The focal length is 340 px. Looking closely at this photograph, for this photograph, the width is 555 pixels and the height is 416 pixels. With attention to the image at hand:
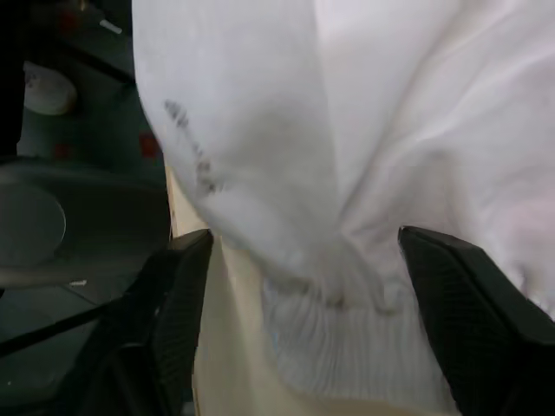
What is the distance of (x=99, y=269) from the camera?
10.92 inches

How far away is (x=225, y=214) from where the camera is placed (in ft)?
0.286

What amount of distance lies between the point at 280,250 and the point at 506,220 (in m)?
0.062

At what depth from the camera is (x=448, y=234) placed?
3.70 inches

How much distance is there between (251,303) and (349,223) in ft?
0.123

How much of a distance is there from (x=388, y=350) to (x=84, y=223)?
234 mm

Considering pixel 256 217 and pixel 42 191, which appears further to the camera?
pixel 42 191

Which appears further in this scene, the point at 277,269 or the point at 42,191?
the point at 42,191

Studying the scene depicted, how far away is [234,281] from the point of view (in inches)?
4.01

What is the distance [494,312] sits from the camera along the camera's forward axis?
62 mm

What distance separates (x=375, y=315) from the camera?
9.3 centimetres

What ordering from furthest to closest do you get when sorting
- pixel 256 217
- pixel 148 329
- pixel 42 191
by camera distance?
pixel 42 191 > pixel 256 217 > pixel 148 329

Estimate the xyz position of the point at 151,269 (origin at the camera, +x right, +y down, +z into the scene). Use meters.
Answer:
(-0.026, 0.013, 0.072)

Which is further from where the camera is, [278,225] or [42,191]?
[42,191]

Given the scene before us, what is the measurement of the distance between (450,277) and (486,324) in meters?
0.013

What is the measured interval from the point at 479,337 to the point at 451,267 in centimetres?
1.5

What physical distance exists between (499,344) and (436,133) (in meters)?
0.052

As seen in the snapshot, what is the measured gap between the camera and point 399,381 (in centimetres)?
9.1

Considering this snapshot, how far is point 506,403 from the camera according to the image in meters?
0.061

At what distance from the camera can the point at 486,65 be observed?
3.44 inches

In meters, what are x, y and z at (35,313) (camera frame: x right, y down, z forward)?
(-0.561, 0.249, 0.797)

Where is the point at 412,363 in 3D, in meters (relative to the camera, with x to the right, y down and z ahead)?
(0.037, 0.041, 0.090)

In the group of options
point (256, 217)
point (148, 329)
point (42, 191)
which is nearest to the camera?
point (148, 329)
